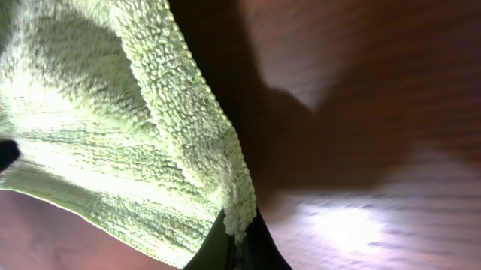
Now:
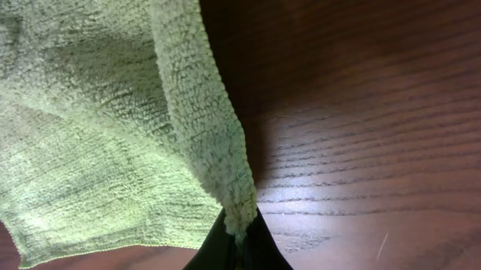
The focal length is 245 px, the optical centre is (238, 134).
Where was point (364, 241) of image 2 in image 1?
out of view
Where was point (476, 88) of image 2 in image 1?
out of view
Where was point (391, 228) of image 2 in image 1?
out of view
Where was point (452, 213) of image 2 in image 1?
out of view
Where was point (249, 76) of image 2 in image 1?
[318, 169]
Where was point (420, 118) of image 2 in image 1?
out of view
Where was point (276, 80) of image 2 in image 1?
[357, 183]
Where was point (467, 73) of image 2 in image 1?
out of view
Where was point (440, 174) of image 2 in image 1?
out of view
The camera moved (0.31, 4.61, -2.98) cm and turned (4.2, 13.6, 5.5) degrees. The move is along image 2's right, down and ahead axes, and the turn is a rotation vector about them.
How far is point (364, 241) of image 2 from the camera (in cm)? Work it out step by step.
Match in image 1: out of view, so can't triangulate
Depth ~ 13.8 cm
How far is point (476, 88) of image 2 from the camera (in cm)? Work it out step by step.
Match in image 1: out of view, so can't triangulate
Depth ~ 10.0 cm
